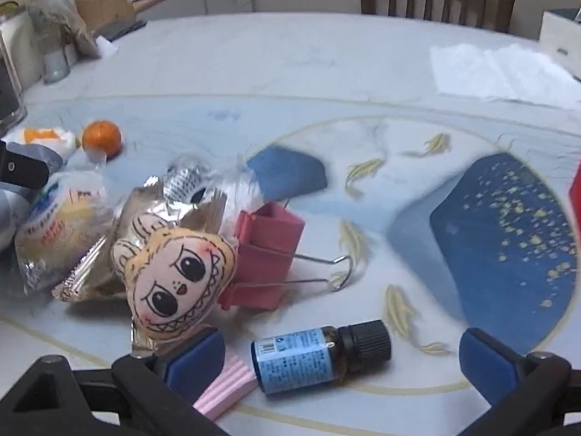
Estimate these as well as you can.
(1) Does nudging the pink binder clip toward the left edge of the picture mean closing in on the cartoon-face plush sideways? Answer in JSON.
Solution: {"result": "yes"}
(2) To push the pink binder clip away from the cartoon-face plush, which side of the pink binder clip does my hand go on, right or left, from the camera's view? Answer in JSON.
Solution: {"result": "left"}
